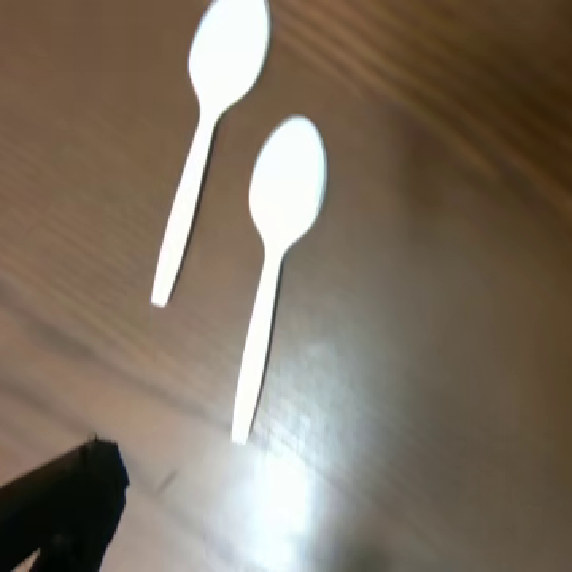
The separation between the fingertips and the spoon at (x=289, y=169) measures 19.7 cm.
